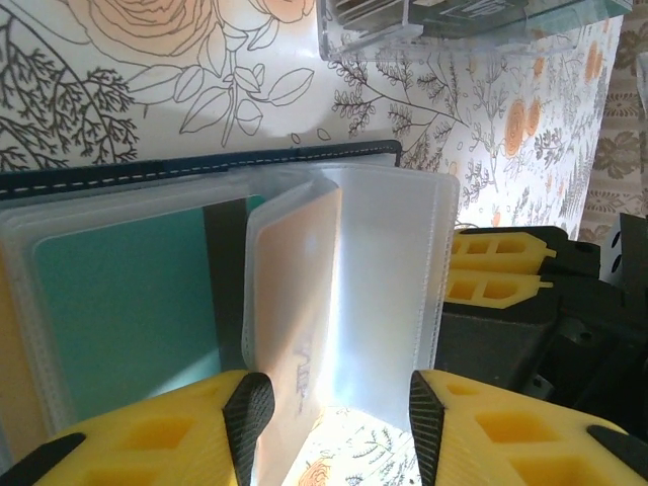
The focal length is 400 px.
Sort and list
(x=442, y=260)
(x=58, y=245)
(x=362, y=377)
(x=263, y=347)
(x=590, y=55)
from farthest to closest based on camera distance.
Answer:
1. (x=590, y=55)
2. (x=362, y=377)
3. (x=442, y=260)
4. (x=263, y=347)
5. (x=58, y=245)

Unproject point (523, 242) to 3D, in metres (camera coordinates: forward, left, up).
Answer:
(0.144, -0.072, 0.000)

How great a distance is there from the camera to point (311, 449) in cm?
17.2

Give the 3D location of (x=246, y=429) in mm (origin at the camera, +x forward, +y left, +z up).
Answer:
(85, 17, -40)

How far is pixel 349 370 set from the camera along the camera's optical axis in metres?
0.14

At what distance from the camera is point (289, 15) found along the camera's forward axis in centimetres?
11.4

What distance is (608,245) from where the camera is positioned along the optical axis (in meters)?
0.14

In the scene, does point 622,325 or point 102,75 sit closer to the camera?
point 102,75

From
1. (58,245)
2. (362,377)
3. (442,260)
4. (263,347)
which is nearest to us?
(58,245)

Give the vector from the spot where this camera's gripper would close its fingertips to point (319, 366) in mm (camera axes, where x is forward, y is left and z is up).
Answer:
(42, 5, -8)

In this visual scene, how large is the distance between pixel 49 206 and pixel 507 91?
26.0 centimetres

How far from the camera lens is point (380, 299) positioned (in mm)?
127

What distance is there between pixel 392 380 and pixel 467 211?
5.65 inches

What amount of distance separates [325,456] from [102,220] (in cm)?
15.3

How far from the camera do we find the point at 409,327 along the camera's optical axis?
125 mm

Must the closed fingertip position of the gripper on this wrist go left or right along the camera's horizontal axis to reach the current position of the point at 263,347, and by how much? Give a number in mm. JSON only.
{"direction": "left", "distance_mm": 17}

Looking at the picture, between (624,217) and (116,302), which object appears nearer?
(116,302)

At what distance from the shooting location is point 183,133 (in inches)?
3.87

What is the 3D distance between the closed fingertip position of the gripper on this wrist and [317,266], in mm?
36

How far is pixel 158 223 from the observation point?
8.7cm

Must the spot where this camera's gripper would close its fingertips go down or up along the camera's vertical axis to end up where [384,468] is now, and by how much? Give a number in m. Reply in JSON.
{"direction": "down", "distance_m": 0.100}

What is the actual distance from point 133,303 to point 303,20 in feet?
0.31

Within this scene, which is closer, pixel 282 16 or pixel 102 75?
pixel 102 75

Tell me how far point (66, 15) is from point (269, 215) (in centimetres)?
5.5

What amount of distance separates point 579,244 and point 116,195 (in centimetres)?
14.9

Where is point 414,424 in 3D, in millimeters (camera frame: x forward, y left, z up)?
(90, -20, -42)

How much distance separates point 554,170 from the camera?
38.5cm
